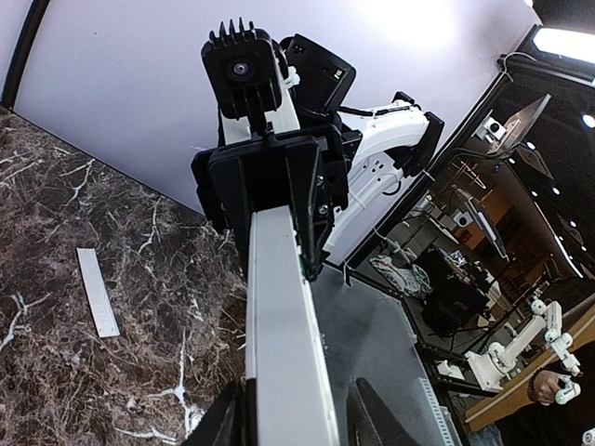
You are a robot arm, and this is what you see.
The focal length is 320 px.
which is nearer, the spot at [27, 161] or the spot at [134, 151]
the spot at [27, 161]
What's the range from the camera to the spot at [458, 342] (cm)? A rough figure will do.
About 304 cm.
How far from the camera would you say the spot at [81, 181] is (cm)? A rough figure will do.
Maybe 51 cm.
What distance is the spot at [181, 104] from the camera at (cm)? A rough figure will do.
63 cm or so.
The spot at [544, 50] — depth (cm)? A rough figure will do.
Maybe 45 cm.
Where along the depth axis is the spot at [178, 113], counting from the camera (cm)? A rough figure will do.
About 64 cm.
